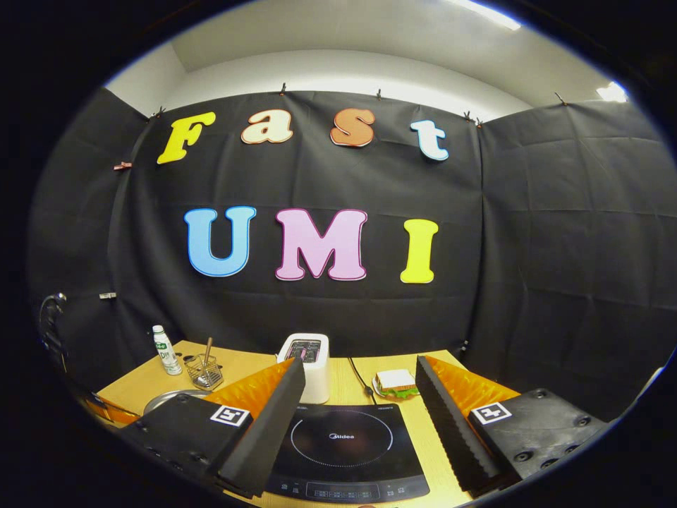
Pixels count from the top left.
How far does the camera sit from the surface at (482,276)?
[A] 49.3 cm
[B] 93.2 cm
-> [B] 93.2 cm
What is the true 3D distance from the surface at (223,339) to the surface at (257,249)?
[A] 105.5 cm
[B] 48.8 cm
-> [B] 48.8 cm
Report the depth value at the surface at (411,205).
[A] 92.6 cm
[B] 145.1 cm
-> [A] 92.6 cm
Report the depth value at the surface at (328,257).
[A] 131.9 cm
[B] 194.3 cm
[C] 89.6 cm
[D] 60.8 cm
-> [C] 89.6 cm
